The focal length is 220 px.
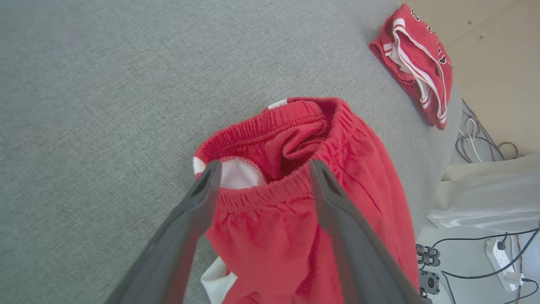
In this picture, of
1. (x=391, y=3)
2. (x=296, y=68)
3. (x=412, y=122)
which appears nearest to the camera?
(x=296, y=68)

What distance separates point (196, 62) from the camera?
0.202 metres

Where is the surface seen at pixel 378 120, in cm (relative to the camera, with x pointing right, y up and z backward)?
(14.0, 4.1, -28.9)

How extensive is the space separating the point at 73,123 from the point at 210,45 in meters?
0.135

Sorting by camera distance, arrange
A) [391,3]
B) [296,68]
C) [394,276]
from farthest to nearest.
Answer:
[391,3]
[296,68]
[394,276]

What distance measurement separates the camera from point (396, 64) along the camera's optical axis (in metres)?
0.326

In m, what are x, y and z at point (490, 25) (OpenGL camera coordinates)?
(0.827, 0.476, -0.806)

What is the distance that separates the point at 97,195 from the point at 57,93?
3.23 inches

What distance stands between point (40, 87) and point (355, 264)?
222 millimetres

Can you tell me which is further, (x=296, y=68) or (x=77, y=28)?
(x=296, y=68)

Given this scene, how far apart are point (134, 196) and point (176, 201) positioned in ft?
0.091

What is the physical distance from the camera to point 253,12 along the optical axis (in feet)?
0.833

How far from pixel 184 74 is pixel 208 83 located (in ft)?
0.071

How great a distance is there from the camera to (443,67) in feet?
1.165

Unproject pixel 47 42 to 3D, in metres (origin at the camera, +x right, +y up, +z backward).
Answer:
(-0.173, 0.086, -0.159)

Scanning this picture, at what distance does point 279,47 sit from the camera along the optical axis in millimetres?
250

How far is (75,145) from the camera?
14.2 centimetres

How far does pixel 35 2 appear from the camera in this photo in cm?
16.8

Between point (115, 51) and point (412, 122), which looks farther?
point (412, 122)

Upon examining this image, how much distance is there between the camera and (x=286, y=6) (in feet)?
0.925

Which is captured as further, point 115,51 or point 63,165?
point 115,51

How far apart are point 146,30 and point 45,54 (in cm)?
8.0

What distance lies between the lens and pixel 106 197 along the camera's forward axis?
0.139 metres
